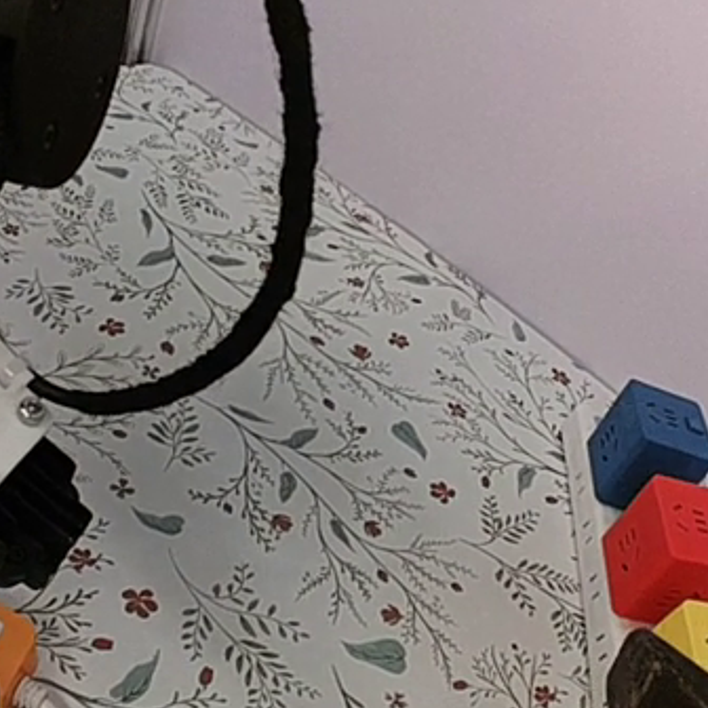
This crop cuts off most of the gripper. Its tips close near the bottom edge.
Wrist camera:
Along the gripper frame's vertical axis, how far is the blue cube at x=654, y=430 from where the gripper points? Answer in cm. 13.7 down
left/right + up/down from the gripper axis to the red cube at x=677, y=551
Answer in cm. 19.4 right, then 15.3 down
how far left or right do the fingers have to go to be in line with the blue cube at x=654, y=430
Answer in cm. 21.4 right
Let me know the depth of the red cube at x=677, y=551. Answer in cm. 31.6
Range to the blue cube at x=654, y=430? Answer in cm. 38.7
